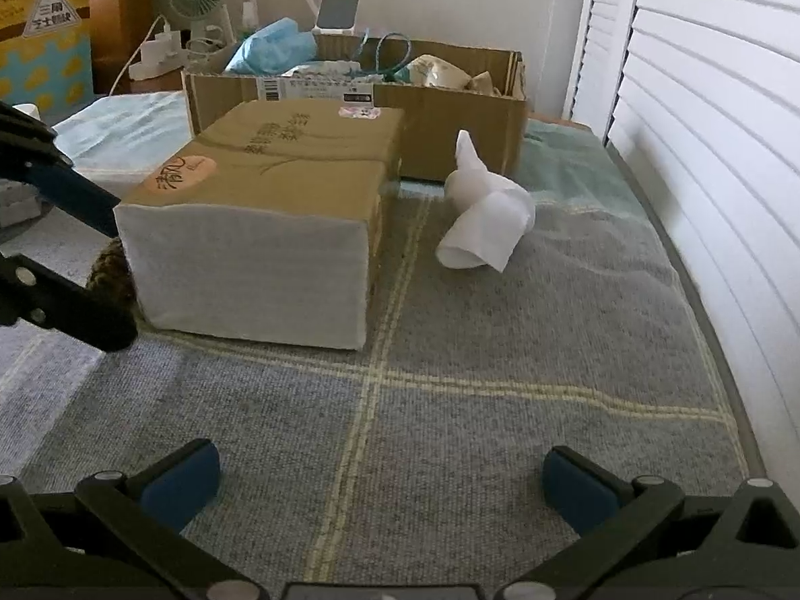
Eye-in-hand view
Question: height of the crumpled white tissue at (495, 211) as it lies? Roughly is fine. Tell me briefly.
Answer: As it sits, the crumpled white tissue at (495, 211) is 4 centimeters tall.

